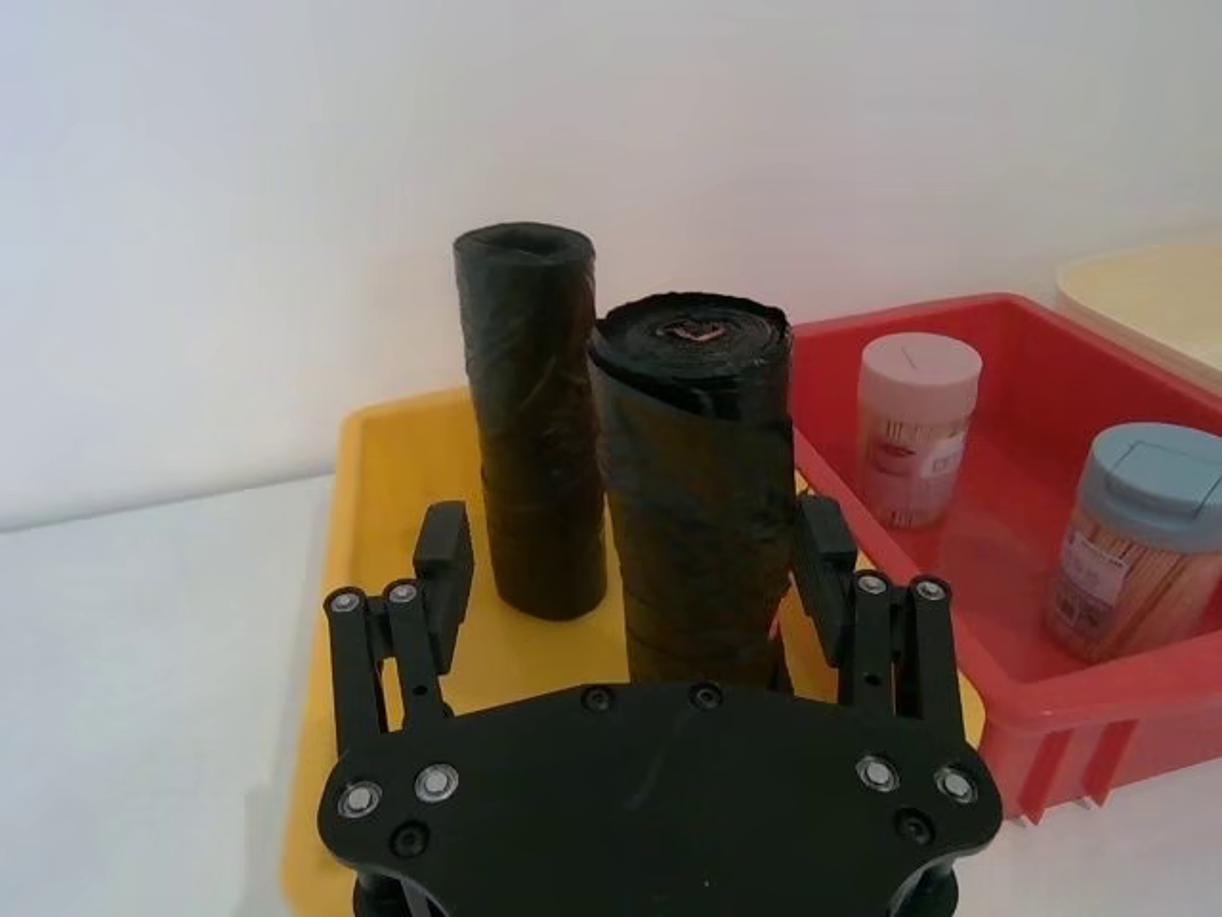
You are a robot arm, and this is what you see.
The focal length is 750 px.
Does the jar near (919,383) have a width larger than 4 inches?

No

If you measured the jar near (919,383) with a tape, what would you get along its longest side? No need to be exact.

4 inches

